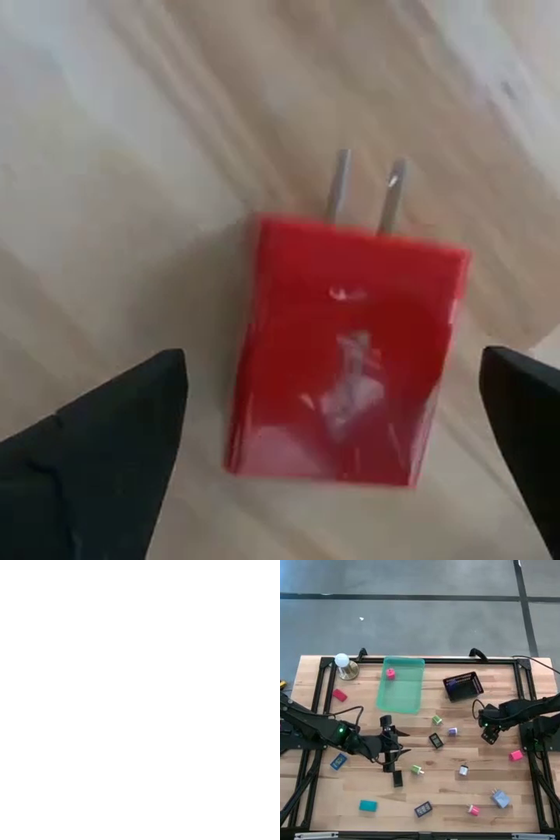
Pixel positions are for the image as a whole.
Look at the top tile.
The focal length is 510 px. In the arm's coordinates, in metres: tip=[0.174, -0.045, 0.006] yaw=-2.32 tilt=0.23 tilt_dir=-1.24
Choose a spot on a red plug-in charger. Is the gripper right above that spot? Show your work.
Red plug-in charger: at (347, 366)
Where the gripper would land: (344, 366)
Gap right in the picture ≈ -0.001 m
Gap up in the picture ≈ 0.002 m
Picture right, in the arm's axes = (cos(yaw), sin(yaw)) = (cos(-2.32), sin(-2.32)) = (-0.681, -0.732)
Picture up, in the arm's axes = (-sin(yaw), cos(yaw)) = (0.732, -0.681)
Move = gap right × picture right + gap up × picture up = -0.001 × (-0.681, -0.732) + 0.002 × (0.732, -0.681) = (0.002, -0.001) m
Goal = tip + move = (0.174, -0.045) + (0.002, -0.001) = (0.176, -0.046) m
Distance to move = √(0.002² + (-0.001)²) = 0.002 m
Lined up (within 0.02 m)? 0.002 < 0.02, so yes
